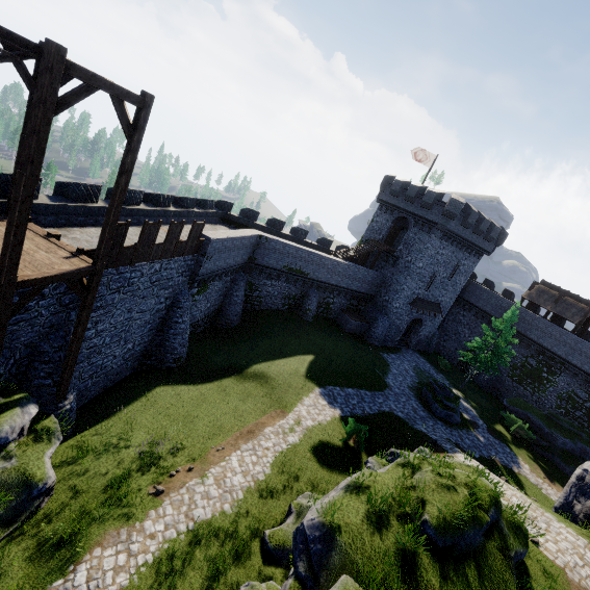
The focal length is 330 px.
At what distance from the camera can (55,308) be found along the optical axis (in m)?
12.8

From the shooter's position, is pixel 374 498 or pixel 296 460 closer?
pixel 374 498

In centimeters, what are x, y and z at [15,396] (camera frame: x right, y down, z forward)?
(-935, 340, 1167)

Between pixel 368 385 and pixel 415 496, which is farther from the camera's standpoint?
pixel 368 385

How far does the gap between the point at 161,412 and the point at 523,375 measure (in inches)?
1498

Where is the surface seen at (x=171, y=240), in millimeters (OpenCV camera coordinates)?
(-6339, -2813, 17371)

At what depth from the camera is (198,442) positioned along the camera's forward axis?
16231 mm

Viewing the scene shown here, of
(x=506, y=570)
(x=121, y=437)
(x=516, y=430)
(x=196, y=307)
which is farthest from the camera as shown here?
(x=516, y=430)

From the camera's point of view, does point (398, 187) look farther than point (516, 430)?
Yes

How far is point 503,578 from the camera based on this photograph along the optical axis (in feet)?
30.4

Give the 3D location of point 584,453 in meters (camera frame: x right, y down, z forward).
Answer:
(25.61, 13.95, 28.70)

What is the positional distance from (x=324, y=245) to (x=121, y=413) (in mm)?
25677

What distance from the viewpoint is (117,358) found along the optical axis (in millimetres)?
18480

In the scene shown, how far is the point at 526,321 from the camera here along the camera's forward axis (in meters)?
37.1

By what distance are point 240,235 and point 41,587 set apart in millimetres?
19497

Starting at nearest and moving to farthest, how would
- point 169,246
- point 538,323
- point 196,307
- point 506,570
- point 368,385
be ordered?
1. point 506,570
2. point 169,246
3. point 196,307
4. point 368,385
5. point 538,323

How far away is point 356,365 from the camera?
28952 mm

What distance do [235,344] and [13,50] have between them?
68.0 ft

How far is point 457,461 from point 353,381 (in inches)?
456

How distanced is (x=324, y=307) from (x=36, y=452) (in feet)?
89.7

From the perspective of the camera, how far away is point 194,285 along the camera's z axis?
22.6 meters

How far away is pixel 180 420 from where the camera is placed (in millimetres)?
17645

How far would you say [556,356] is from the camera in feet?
113
